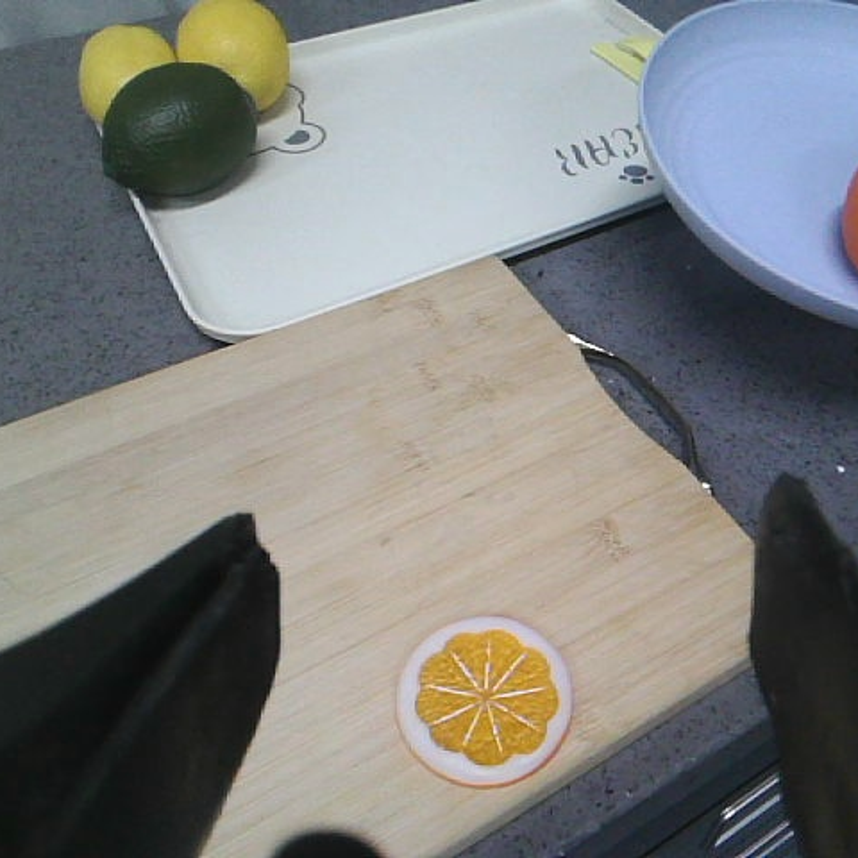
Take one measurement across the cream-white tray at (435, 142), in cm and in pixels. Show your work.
Physical span: about 32.4 cm
Edge pixels: (148, 229), (627, 78)
Apparent span = sqrt((627 - 148)^2 + (229 - 78)^2) = 502 px
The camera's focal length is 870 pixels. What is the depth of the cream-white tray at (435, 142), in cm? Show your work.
Distance = focal length * physical span / apparent span = 870 * 32.4 / 502 = 56.2 cm
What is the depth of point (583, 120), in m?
0.567
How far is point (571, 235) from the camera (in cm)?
48.4
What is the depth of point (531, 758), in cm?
28.3
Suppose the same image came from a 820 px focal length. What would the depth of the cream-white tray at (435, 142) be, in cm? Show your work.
Distance = focal length * physical span / apparent span = 820 * 32.4 / 502 = 52.9 cm
